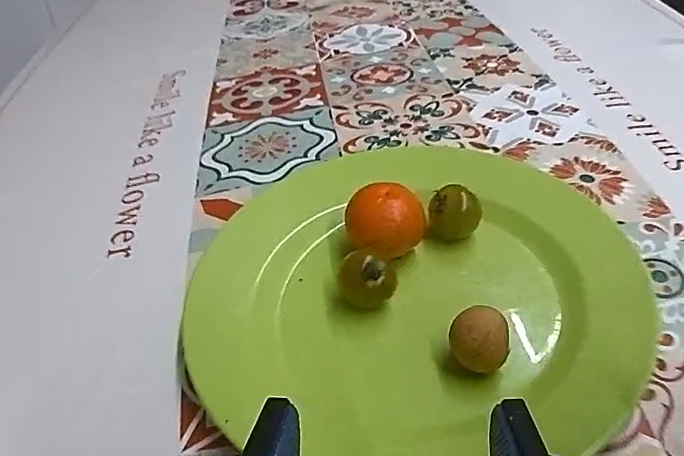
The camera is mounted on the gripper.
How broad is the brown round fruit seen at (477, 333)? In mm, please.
Looks like 24 mm.
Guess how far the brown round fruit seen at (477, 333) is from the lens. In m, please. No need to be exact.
Maybe 0.22 m.
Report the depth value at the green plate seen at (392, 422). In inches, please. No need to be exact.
I'd estimate 8 in.
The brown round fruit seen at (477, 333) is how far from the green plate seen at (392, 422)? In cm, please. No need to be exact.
5 cm
